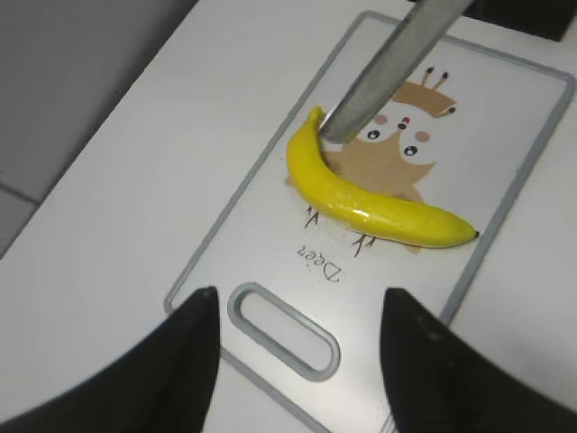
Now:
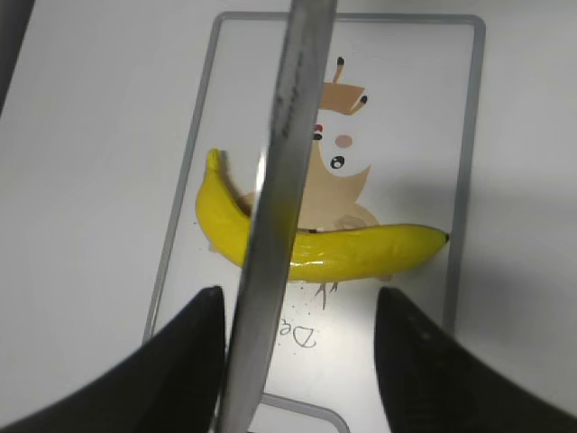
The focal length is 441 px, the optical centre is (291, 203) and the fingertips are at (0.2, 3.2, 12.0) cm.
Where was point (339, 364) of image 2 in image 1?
[351, 302]
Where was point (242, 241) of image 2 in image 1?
[316, 177]
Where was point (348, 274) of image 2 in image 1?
[385, 231]
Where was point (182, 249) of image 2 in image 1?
[264, 176]
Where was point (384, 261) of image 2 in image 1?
[417, 231]
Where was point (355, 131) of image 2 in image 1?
[435, 132]
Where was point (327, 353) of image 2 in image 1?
[346, 290]
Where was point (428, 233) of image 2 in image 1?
[462, 224]
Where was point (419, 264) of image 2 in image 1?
[446, 247]
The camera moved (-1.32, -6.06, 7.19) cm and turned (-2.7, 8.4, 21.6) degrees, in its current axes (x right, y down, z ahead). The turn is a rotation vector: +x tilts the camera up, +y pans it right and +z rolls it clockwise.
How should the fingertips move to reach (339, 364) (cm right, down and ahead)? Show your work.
Match in image 1: (351, 302)
Lens distortion: small
With the camera's turn undone = (351, 302) rotated by (2.7, -8.4, -21.6) degrees = (315, 263)
Parallax in y = 263 - 364 = -101 px
Pixels from centre = 263 - 203 = 60 px
Depth = (focal length * move down - pixels from centre * move ahead) / parallax = (441 * (-6.06) - 60 * 7.19) / (-101) = (-2672.46 - 431.4) / (-101) = -3103.86 / (-101) = 30.7 cm
Right of the camera = (x - centre x) * depth / focal length = (339 - 291) * 30.7 / 441 = 3.3 cm
Down from the camera = (y - centre y) * depth / focal length = (364 - 203) * 30.7 / 441 = 11.2 cm
Offset = (right, down, depth) - fingertips = (3.3, 11.2, 30.7) - (0.2, 3.2, 12.0) = (3.1, 8.0, 18.7) cm
Between the fingers? no
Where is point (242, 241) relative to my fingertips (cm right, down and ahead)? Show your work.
Match in image 1: (316, 177)
Lens distortion: small
With the camera's turn undone = (316, 177) rotated by (2.7, -8.4, -21.6) degrees = (237, 161)
Parallax in y = 161 - 241 = -80 px
Pixels from centre = 161 - 203 = -42 px
Depth = (focal length * move down - pixels from centre * move ahead) / parallax = (441 * (-6.06) - (-42) * 7.19) / (-80) = (-2672.46 - (-301.98)) / (-80) = -2370.48 / (-80) = 29.6 cm
Right of the camera = (x - centre x) * depth / focal length = (242 - 291) * 29.6 / 441 = -3.3 cm
Down from the camera = (y - centre y) * depth / focal length = (241 - 203) * 29.6 / 441 = 2.6 cm
Offset = (right, down, depth) - fingertips = (-3.3, 2.6, 29.6) - (0.2, 3.2, 12.0) = (-3.5, -0.6, 17.6) cm
Between the fingers? no
